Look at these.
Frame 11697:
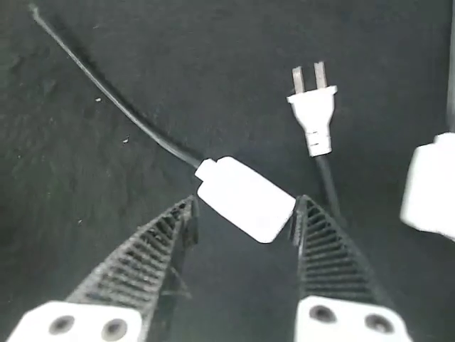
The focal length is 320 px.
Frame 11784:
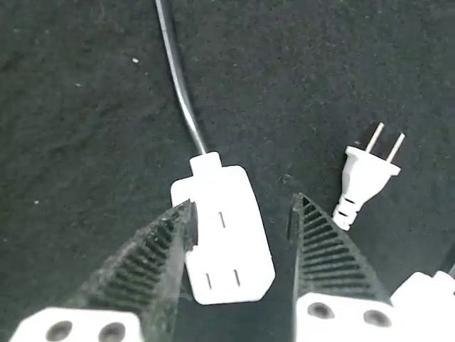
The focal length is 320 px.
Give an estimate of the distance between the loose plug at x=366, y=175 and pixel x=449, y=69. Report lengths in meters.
Approximately 0.077 meters
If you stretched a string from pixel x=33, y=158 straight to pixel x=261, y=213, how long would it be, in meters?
Approximately 0.096 meters
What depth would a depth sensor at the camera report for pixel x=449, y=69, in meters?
Approximately 0.168 meters
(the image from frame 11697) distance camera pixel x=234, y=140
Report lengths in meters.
Approximately 0.198 meters
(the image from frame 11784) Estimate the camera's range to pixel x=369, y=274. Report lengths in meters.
Approximately 0.088 meters
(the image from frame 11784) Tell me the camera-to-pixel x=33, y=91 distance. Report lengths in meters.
Approximately 0.118 meters
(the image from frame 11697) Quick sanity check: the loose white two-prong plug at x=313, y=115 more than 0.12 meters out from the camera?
Yes
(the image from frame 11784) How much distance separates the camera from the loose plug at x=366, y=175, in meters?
Approximately 0.151 meters
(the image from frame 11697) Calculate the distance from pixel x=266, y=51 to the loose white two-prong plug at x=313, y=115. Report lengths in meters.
Approximately 0.048 meters
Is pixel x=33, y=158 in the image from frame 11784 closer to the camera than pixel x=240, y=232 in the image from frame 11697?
Yes
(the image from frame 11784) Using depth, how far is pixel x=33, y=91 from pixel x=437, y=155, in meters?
Approximately 0.192 meters
